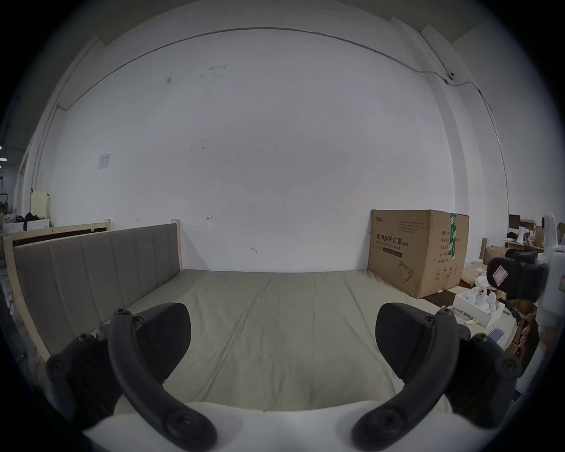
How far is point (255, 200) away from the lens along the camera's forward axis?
46.22 inches

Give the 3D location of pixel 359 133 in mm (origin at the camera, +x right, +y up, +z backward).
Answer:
(649, 796, -1186)

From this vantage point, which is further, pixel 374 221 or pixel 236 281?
pixel 374 221

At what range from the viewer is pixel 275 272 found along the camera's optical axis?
1218mm

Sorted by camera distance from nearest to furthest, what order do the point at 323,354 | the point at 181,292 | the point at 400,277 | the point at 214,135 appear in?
1. the point at 323,354
2. the point at 181,292
3. the point at 400,277
4. the point at 214,135

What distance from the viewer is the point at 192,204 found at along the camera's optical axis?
3.733 feet

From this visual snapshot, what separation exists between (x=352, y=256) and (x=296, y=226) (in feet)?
1.722

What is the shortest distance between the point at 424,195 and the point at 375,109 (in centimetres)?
97.5

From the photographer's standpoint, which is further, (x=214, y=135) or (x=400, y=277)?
(x=214, y=135)

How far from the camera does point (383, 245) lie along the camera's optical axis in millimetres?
1079

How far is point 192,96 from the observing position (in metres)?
1.056

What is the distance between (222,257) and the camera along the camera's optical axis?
3.888ft

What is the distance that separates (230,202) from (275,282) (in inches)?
25.20

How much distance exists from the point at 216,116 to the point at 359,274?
5.511 ft

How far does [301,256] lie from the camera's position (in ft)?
4.028

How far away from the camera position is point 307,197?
47.21 inches

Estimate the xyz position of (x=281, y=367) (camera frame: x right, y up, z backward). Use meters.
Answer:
(-0.004, -0.398, -0.365)

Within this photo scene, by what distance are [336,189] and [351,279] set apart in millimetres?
664

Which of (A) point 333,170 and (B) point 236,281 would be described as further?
(A) point 333,170

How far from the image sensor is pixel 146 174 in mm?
1077

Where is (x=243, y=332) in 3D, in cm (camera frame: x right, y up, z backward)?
(-14.2, -38.3, -51.6)

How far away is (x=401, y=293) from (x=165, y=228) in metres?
1.524

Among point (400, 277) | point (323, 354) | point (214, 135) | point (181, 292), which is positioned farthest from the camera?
point (214, 135)
